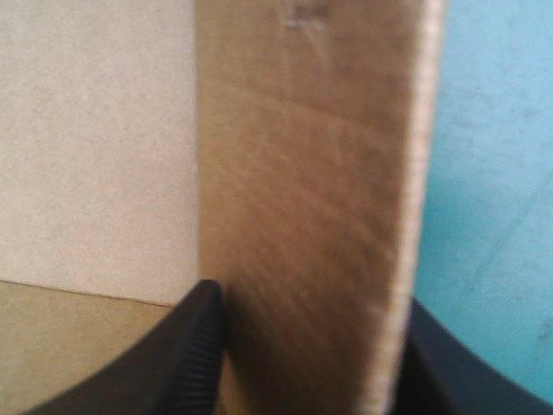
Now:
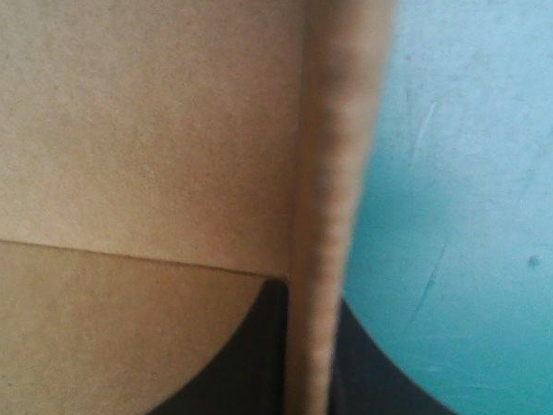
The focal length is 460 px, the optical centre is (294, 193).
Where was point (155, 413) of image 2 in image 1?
on the gripper
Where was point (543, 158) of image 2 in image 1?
[466, 293]
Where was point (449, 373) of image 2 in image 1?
out of view
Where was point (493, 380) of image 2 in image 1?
out of view
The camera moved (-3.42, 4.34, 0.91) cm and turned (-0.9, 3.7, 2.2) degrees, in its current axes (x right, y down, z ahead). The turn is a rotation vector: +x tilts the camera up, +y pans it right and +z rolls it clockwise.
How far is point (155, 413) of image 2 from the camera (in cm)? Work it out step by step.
In image 1: it moves with the camera, so can't triangulate
Depth by eye ≈ 6.5 cm
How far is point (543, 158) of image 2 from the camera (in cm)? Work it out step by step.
In image 1: (466, 293)
Lens distortion: small
Corrected for the turn = (466, 293) rotated by (0.9, -3.7, -2.2) degrees = (436, 277)
Shift in y = 277 - 158 = 119 px
Pixels from centre = 277 - 193 = 84 px
Depth = (focal length · move down - pixels from centre · move ahead) / shift = (460 · 4.34 - 84 · 0.91) / 119 = (1996.4 - 76.44) / 119 = 1919.96 / 119 = 16.1 cm
